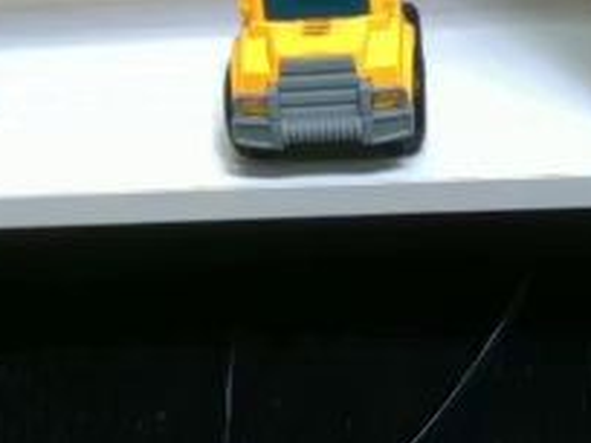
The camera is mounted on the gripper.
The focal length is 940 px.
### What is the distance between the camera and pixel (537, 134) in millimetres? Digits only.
309

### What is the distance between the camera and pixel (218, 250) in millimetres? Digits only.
451

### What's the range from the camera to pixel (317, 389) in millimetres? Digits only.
355

